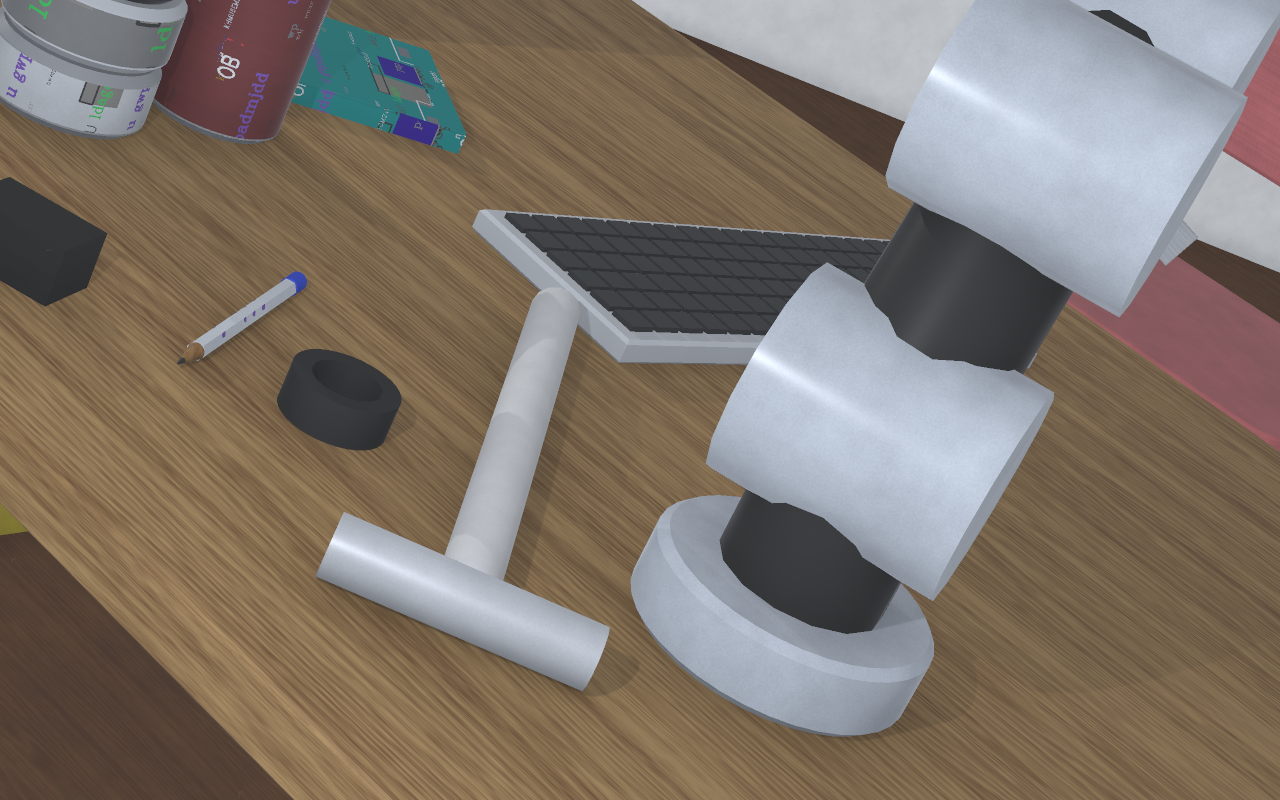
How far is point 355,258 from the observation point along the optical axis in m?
1.212

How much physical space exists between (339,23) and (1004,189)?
2.088 ft

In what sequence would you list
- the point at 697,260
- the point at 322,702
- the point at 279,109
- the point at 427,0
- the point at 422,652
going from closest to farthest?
the point at 322,702, the point at 422,652, the point at 279,109, the point at 697,260, the point at 427,0

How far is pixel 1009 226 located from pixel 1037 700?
0.258 meters

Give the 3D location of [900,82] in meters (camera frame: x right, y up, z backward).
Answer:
(0.512, 0.624, -4.866)

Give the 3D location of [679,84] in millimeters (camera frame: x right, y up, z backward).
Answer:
(27, 218, -1709)

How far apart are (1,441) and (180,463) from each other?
0.069m

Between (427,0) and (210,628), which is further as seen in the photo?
(427,0)

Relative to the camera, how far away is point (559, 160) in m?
1.466

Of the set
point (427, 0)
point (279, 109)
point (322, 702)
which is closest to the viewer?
point (322, 702)

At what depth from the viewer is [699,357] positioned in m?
1.276

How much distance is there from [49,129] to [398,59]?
312 millimetres

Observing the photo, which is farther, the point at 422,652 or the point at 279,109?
the point at 279,109

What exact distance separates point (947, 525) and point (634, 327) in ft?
1.081

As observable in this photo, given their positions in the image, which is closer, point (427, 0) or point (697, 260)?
point (697, 260)

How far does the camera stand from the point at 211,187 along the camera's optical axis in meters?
1.213

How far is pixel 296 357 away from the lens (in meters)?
1.046

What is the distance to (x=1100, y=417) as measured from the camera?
1.478m

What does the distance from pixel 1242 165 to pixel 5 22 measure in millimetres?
4127

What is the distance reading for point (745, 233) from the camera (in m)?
1.441

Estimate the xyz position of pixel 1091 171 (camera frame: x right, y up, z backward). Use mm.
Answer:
(168, 85, -922)

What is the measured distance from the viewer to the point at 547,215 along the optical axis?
1.336 metres

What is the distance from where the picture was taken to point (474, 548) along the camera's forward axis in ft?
3.128
